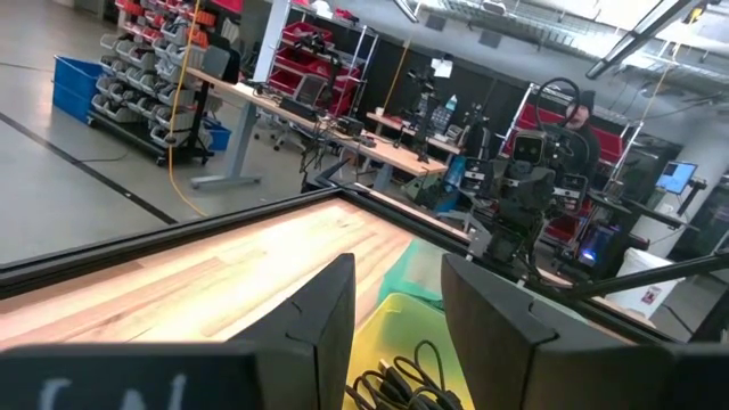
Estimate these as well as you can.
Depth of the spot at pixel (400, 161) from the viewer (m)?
2.175
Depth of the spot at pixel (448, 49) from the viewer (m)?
4.624
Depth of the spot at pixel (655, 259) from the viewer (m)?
3.282
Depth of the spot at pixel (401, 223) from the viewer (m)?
0.798
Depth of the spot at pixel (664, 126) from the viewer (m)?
3.843
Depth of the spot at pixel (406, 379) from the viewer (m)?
0.348
